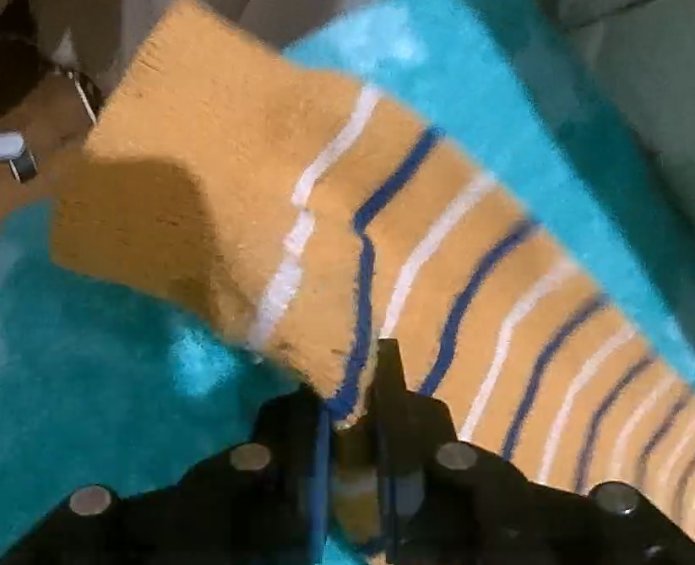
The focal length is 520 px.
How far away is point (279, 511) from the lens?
74 millimetres

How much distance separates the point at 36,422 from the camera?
106 mm

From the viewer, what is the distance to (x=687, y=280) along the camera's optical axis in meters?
0.233

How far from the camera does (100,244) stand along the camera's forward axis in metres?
0.114

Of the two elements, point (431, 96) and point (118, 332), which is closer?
point (118, 332)

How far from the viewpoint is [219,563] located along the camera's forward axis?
0.059 m

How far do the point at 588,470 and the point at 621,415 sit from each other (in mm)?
25

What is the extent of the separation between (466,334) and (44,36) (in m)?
0.986

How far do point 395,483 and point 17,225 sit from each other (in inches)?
4.58

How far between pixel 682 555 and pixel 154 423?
113 mm

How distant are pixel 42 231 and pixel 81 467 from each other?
0.062 meters

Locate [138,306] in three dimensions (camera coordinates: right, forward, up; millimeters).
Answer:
(-52, 122, -7)

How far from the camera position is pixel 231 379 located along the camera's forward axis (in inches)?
5.05

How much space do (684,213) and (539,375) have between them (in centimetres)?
15.4

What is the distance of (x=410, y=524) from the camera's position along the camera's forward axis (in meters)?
0.071

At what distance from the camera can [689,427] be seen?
0.623ft

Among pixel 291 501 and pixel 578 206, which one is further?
pixel 578 206

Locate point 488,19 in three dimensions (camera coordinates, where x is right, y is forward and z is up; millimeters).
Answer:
(66, 210, 120)

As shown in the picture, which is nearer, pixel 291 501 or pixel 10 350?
pixel 291 501

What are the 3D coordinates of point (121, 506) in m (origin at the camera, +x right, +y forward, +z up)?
(-0.033, 0.067, -0.034)

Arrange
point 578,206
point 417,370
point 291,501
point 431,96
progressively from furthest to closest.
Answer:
point 578,206
point 431,96
point 417,370
point 291,501

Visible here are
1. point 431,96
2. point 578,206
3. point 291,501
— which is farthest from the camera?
point 578,206

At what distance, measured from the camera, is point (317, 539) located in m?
0.071
